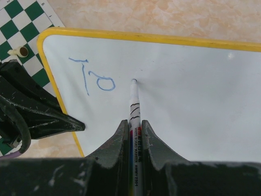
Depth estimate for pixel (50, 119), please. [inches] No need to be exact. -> In this image, the depth of pixel (50, 119) is roughly 10in.
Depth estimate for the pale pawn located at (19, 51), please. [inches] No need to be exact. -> In this image, the depth of the pale pawn located at (19, 51) is roughly 16in.
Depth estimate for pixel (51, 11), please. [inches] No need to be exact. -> In this image, the depth of pixel (51, 11) is roughly 17in.
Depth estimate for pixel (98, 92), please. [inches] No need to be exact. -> In this image, the depth of pixel (98, 92) is roughly 8in.
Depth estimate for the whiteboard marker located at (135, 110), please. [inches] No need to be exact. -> In this image, the depth of the whiteboard marker located at (135, 110) is roughly 6in.
